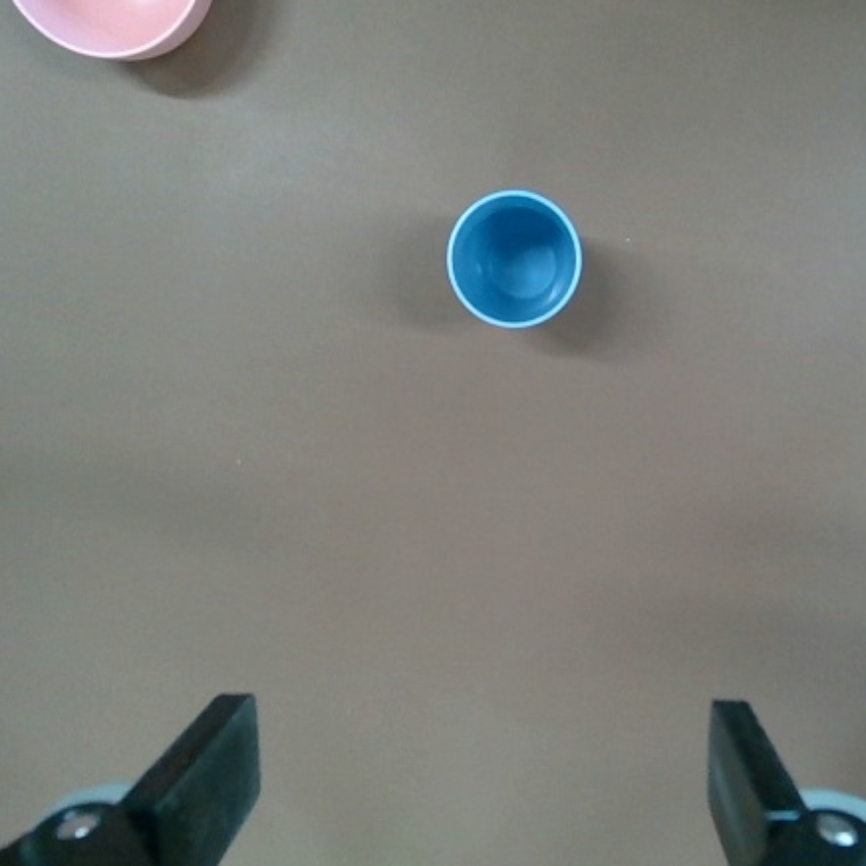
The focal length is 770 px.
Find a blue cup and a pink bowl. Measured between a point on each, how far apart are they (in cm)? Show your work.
Blue cup: at (517, 257), depth ~ 54.9 cm
Pink bowl: at (128, 8), depth ~ 51.7 cm
Gap across the image ~ 31.0 cm
Depth gap = 54.9 - 51.7 = 3.2 cm
Straight-line distance = sqrt(gap across the image**2 + depth gap**2) = sqrt(31.0**2 + 3.2**2) = 31.2 cm
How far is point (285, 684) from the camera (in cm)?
62.6
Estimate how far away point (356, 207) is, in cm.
55.0
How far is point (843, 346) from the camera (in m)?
0.557
